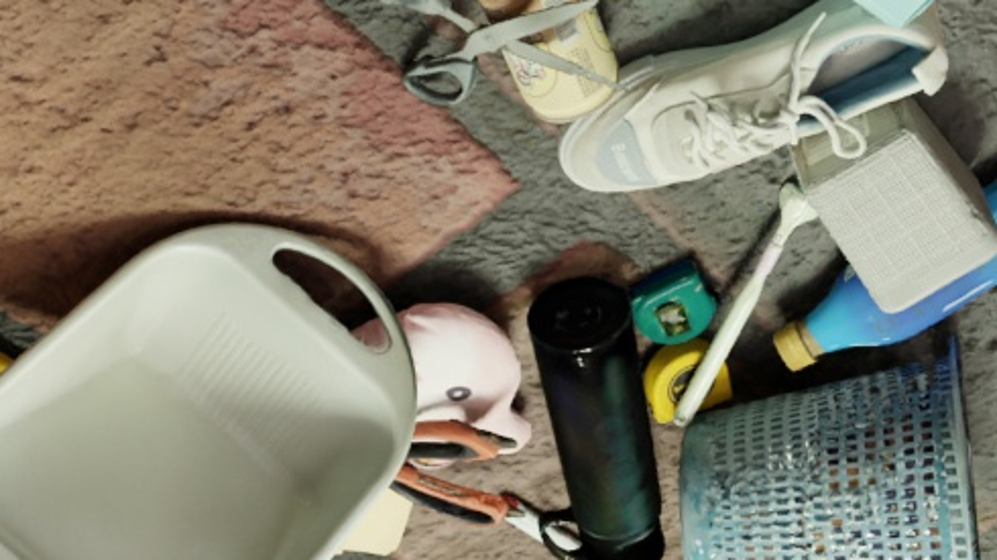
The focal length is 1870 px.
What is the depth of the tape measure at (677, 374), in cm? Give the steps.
Edge pixels: (644, 394), (726, 366)
True size across the view ≈ 5.9 cm
Apparent size = √((726 - 644)² + (394 - 366)²) = 87 px
Distance = focal length · true size / apparent size = 1870 · 5.9 / 87 = 126.8 cm
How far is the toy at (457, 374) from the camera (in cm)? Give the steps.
Edge pixels: (445, 302), (445, 465)
True size across the view ≈ 10.7 cm
Apparent size = 465 - 302 = 163 px
Distance = focal length · true size / apparent size = 1870 · 10.7 / 163 = 122.8 cm
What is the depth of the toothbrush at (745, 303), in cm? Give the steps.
Edge pixels: (800, 188), (685, 426)
True size across the view ≈ 17.4 cm
Apparent size = √((800 - 685)² + (426 - 188)²) = 264 px
Distance = focal length · true size / apparent size = 1870 · 17.4 / 264 = 123.2 cm
